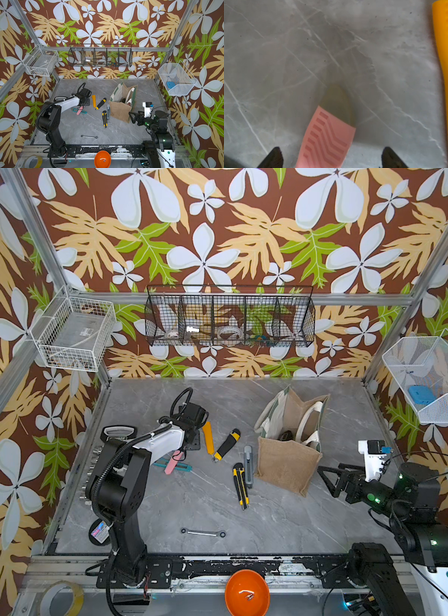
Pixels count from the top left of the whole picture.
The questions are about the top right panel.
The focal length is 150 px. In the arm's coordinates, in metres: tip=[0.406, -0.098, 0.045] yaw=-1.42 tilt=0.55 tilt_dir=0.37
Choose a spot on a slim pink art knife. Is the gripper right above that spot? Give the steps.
Slim pink art knife: at (321, 155)
Where the gripper would land: (334, 146)
Gap right in the picture ≈ -0.010 m
Gap up in the picture ≈ -0.007 m
Picture right, in the arm's axes = (cos(yaw), sin(yaw)) = (cos(-1.42), sin(-1.42)) = (0.150, -0.989)
Picture up, in the arm's axes = (-sin(yaw), cos(yaw)) = (0.989, 0.150)
Move = gap right × picture right + gap up × picture up = -0.010 × (0.150, -0.989) + (-0.007) × (0.989, 0.150) = (-0.008, 0.009) m
New position = tip + move = (0.406, -0.098) + (-0.008, 0.009) = (0.398, -0.089) m
Distance to move = √((-0.008)² + 0.009²) = 0.012 m
Lined up (within 0.02 m)? 0.012 < 0.02, so yes
